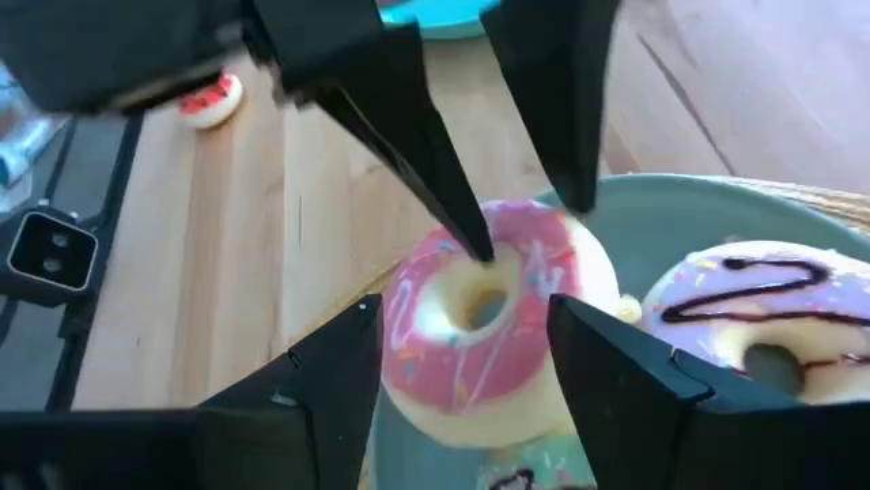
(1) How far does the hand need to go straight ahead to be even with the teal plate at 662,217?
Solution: About 7.2 cm
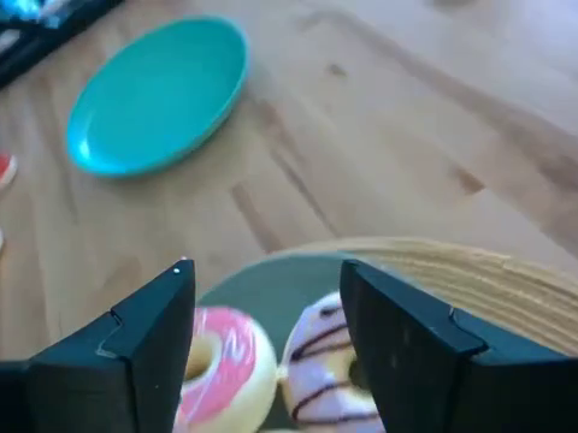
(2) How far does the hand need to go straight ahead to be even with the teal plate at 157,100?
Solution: About 31.6 cm
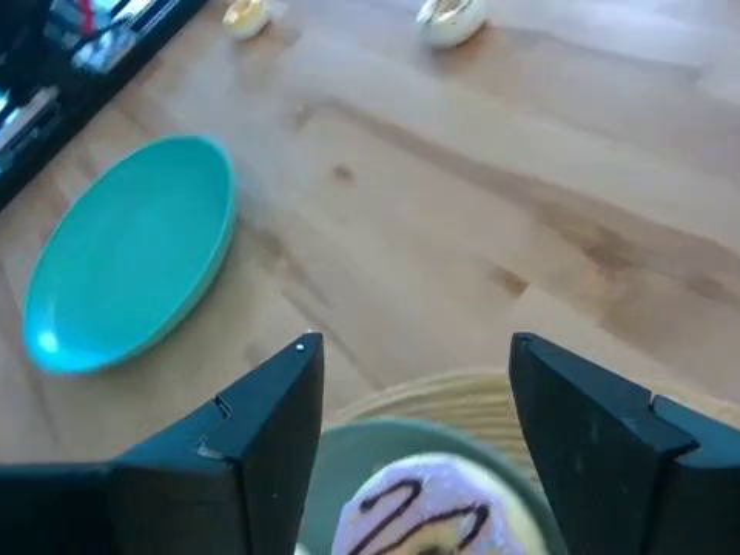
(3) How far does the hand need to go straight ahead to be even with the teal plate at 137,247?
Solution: About 27.8 cm
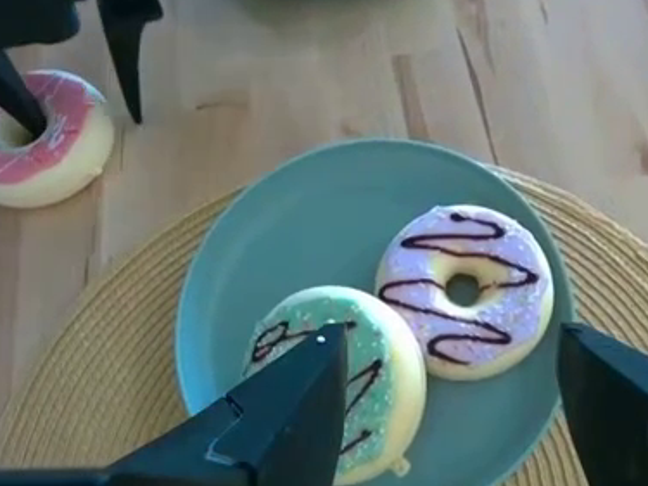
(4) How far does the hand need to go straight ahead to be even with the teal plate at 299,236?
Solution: About 18.3 cm
